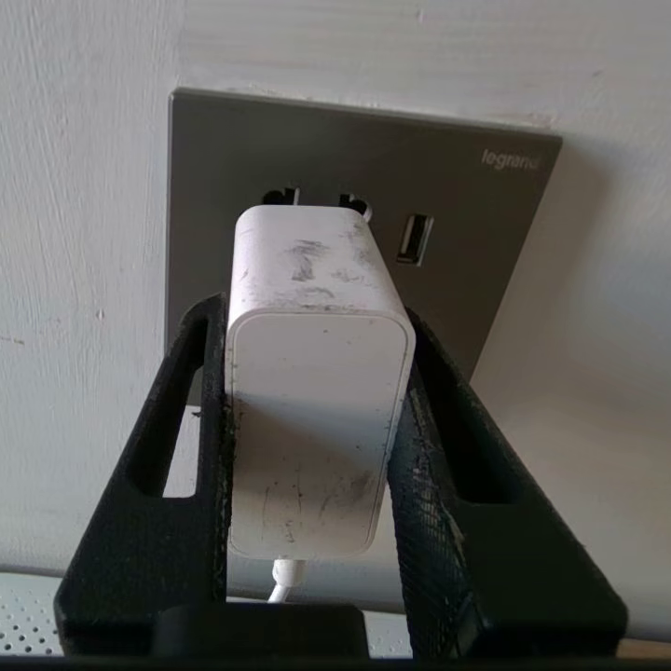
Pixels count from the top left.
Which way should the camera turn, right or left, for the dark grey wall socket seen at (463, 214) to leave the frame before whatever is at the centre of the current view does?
left
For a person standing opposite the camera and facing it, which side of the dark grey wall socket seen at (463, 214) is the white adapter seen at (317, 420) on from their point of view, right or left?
right
